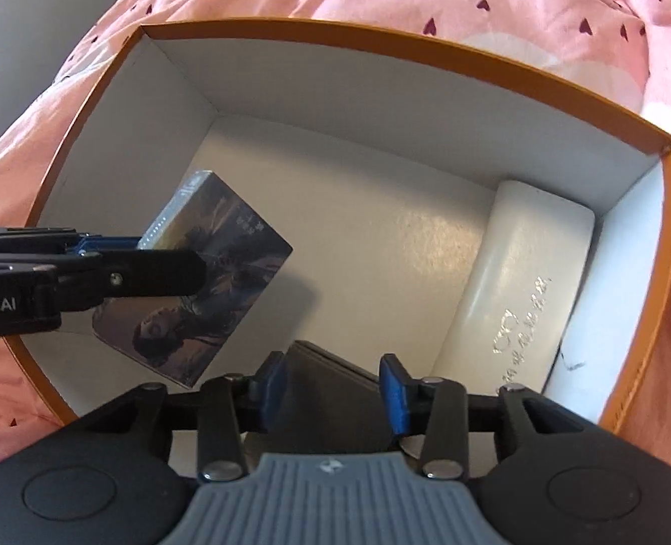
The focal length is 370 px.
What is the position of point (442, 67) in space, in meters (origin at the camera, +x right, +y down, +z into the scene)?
(0.043, -0.084, 0.132)

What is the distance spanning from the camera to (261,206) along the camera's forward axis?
25.5cm

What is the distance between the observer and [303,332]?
23.1cm

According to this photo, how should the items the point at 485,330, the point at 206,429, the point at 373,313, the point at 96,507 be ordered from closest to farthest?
the point at 96,507 → the point at 206,429 → the point at 485,330 → the point at 373,313

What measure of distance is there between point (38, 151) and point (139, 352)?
0.257 metres

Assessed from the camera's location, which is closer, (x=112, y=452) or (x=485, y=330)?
(x=112, y=452)

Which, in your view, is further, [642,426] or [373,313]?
[373,313]

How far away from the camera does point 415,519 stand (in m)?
0.044

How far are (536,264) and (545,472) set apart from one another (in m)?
0.147

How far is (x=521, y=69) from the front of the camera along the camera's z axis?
11.2 cm

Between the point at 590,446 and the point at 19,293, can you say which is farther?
the point at 19,293

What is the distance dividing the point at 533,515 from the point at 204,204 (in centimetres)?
15.0

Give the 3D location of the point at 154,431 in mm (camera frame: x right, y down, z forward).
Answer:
(-37, 33, 66)

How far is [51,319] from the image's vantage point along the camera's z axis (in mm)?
97

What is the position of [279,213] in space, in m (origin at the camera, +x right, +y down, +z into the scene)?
(-0.038, -0.040, 0.250)

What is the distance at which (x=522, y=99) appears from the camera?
0.124 m

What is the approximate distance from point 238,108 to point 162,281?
0.179 meters

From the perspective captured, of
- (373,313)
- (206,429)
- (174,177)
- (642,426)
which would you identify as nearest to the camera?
(206,429)

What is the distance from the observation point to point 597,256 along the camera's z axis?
0.161 metres

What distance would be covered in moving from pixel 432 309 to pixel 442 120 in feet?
0.348

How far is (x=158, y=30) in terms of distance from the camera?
18.0 cm

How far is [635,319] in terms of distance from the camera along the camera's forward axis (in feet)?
0.329

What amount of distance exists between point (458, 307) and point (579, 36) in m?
0.208
